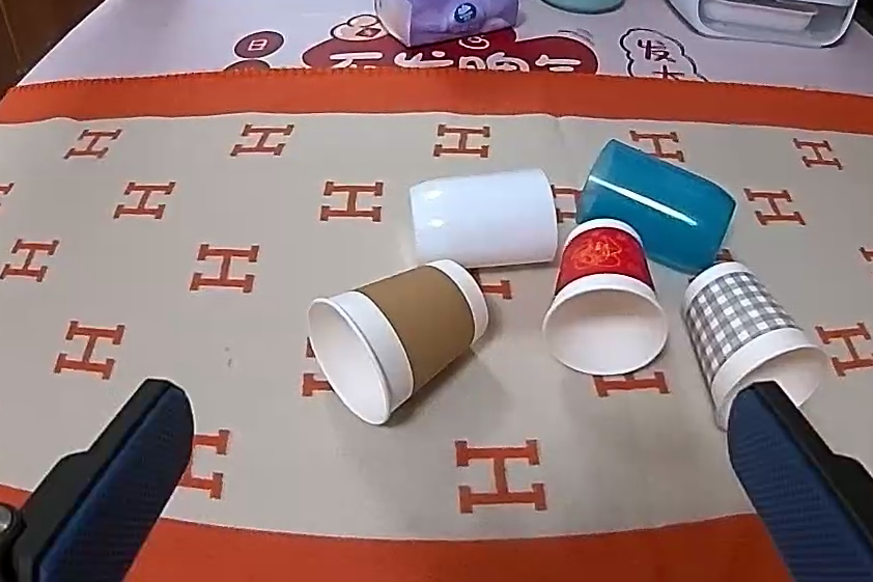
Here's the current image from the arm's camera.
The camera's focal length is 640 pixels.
> Suppose the picture is drawn on a screen starting at its bottom row. Which shows up first, the brown-sleeved paper cup at [384, 338] or the white cup at [487, 217]?
the brown-sleeved paper cup
> Suppose the lens is sharp at the distance of the purple tissue pack. Is the brown-sleeved paper cup at [384, 338] blurry from being behind the focus or in front of the focus?
in front of the focus
> After turning the picture upside down, would the purple tissue pack end up nearer the bottom edge than the brown-sleeved paper cup at [384, 338]?
yes
